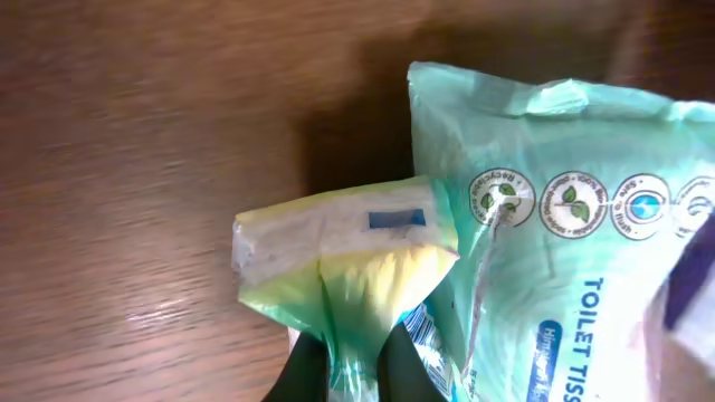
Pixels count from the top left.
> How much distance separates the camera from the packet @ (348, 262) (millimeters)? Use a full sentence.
From the viewpoint of this photo, the packet @ (348, 262) is 73 millimeters away.
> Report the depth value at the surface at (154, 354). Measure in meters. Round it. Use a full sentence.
In camera coordinates, the surface at (154, 354) has a depth of 0.14 meters.
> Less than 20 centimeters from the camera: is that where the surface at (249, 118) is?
yep
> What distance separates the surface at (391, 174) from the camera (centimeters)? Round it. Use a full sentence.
Measured from the camera, the surface at (391, 174) is 11 centimeters away.
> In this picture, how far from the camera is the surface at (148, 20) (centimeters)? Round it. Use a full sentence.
In camera coordinates, the surface at (148, 20) has a depth of 9 centimeters.
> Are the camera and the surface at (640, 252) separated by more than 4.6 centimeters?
yep
